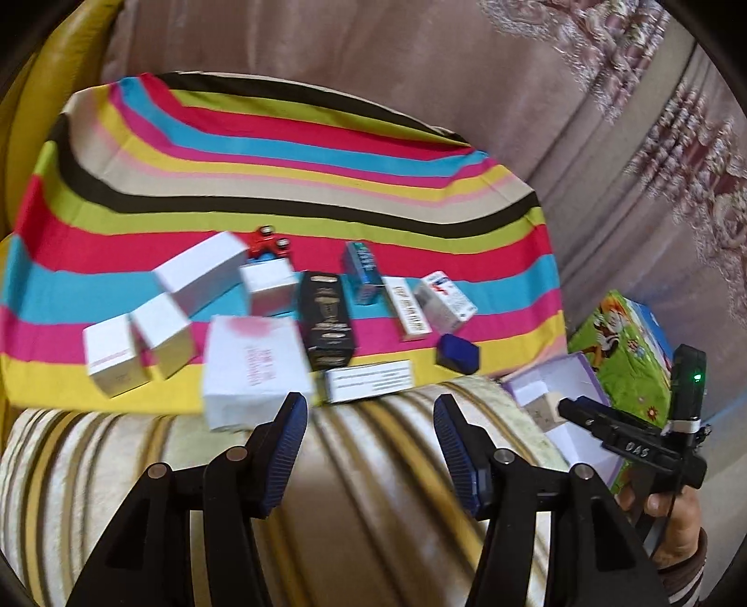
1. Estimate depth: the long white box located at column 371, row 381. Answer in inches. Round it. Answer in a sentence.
The long white box located at column 371, row 381 sits 8 inches from the camera.
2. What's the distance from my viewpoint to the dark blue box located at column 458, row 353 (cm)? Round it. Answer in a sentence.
Relative to the camera, the dark blue box located at column 458, row 353 sits at a depth of 29 centimeters.
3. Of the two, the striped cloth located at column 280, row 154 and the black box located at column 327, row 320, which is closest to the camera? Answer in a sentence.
For the striped cloth located at column 280, row 154 versus the black box located at column 327, row 320, closer to the camera is the black box.
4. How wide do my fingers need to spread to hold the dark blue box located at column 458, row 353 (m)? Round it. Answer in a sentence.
The dark blue box located at column 458, row 353 measures 0.04 meters across.
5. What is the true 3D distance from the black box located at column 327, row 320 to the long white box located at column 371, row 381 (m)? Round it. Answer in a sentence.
The actual distance between the black box located at column 327, row 320 and the long white box located at column 371, row 381 is close to 0.06 meters.
